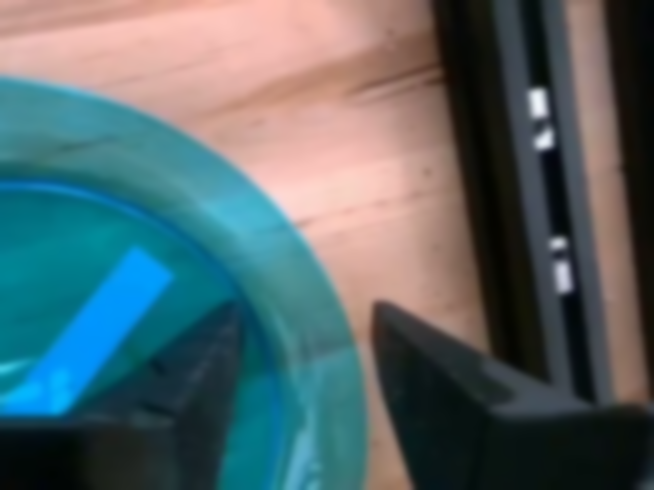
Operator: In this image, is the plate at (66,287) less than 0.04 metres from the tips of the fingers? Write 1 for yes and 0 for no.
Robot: 0
